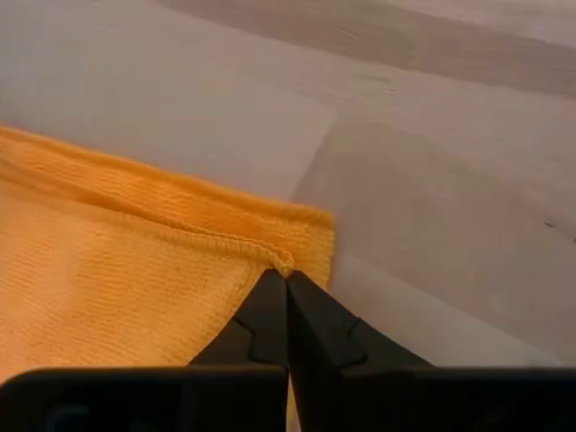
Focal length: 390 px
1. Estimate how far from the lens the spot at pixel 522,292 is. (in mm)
119 mm
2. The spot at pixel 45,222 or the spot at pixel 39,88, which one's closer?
the spot at pixel 45,222
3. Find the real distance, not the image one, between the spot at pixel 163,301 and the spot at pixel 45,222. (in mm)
70 mm
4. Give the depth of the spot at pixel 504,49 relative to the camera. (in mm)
140 mm
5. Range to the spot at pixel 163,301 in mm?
138 mm
